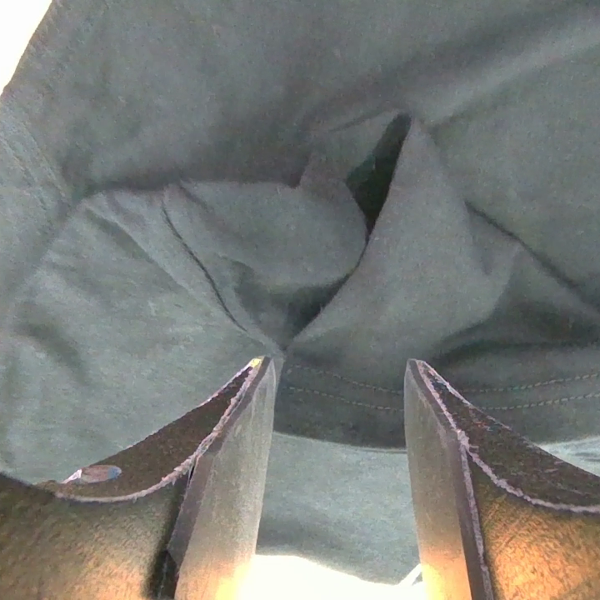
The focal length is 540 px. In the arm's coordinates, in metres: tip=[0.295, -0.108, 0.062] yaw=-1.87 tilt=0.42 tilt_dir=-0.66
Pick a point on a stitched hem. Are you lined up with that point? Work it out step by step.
Stitched hem: pixel (502, 393)
Spot straight below the gripper: (327, 329)
Gap right in the picture ≈ 0.061 m
Gap up in the picture ≈ -0.027 m
Picture right, in the arm's axes = (cos(yaw), sin(yaw)) = (cos(-1.87), sin(-1.87)) = (-0.295, -0.956)
Picture up, in the arm's axes = (-sin(yaw), cos(yaw)) = (0.956, -0.295)
Move = gap right × picture right + gap up × picture up = 0.061 × (-0.295, -0.956) + (-0.027) × (0.956, -0.295) = (-0.044, -0.050) m
Goal = tip + move = (0.295, -0.108) + (-0.044, -0.050) = (0.251, -0.158) m
Length of the move = √((-0.044)² + (-0.050)²) = 0.067 m
Lined up (within 0.02 m)? 0.067 ≥ 0.02, so no
